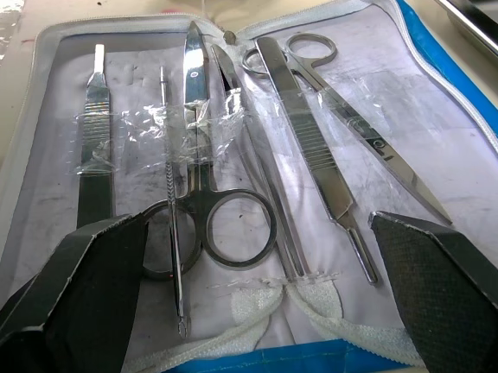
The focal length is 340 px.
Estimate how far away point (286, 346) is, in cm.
8.4
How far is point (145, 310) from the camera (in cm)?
9.2
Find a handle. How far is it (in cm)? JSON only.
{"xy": [360, 249], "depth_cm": 9.7}
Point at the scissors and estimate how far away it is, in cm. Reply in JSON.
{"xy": [202, 200], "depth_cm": 11.0}
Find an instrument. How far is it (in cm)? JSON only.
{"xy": [334, 190], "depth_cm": 11.0}
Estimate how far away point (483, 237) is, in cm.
9.7
